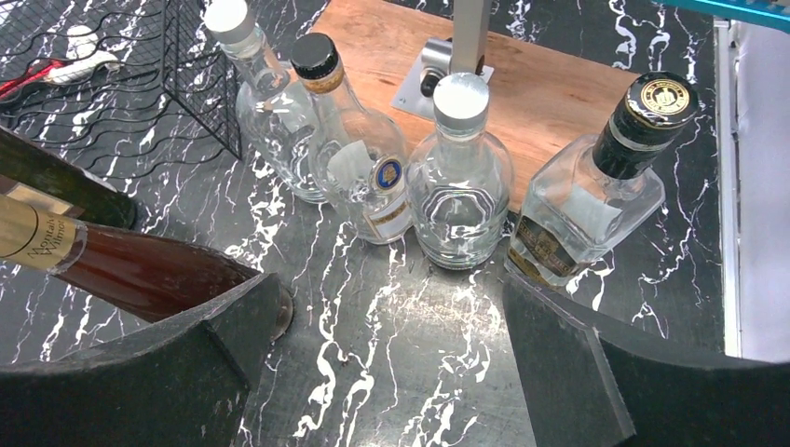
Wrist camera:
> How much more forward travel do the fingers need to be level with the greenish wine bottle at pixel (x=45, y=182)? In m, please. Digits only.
0.218
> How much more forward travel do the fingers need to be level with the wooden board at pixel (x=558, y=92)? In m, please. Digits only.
0.356
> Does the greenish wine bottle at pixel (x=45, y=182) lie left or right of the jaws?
left
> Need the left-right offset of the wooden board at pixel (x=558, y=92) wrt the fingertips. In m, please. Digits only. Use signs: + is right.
0.205
